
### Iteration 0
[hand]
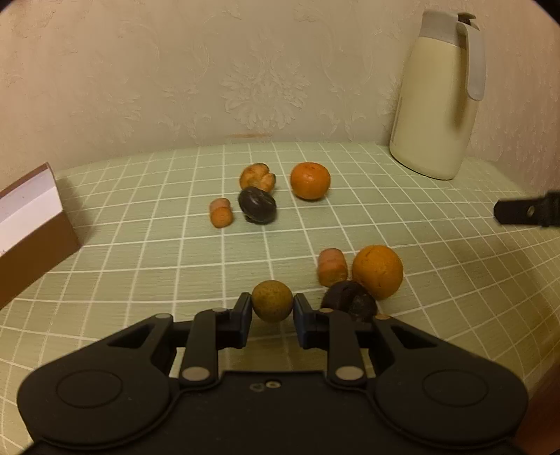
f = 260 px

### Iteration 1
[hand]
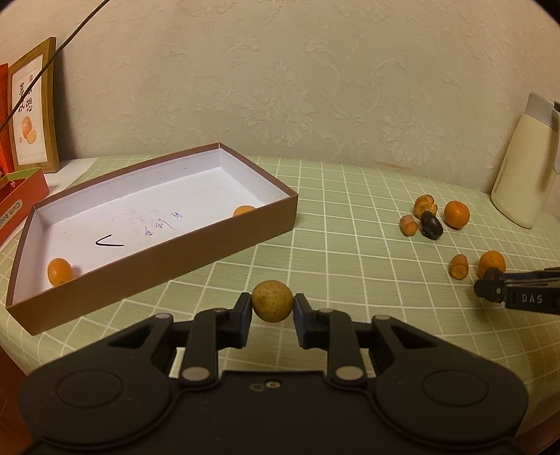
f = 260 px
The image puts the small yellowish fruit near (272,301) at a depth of 14cm.
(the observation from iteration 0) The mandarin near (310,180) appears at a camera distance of 26cm.
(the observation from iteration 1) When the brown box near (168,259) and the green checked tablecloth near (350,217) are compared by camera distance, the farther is the green checked tablecloth.
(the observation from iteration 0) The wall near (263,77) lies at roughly 35cm from the camera.
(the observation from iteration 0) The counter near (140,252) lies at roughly 22cm from the camera.
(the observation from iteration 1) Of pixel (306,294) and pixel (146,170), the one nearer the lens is pixel (306,294).
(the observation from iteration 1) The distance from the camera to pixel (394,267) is 27cm.
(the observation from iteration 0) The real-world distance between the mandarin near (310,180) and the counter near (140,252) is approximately 18cm.
